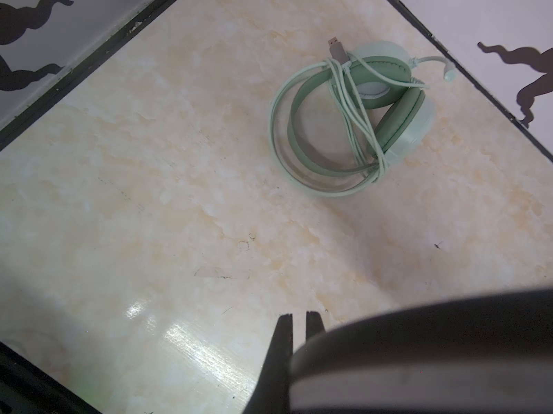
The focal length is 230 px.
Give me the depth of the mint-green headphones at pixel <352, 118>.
28.1 centimetres

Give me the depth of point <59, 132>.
30.7 centimetres

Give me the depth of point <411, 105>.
26.6 centimetres

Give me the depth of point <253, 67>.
34.8 centimetres

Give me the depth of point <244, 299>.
31.5 centimetres

